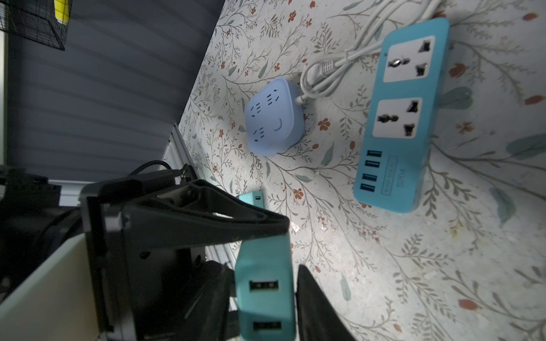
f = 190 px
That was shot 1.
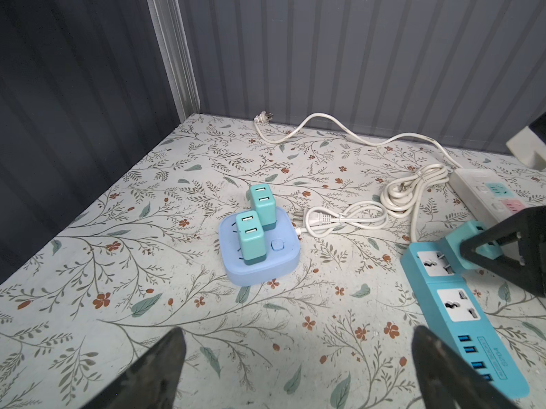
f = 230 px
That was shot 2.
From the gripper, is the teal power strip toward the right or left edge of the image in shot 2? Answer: right
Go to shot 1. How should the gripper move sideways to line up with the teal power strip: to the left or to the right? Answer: right
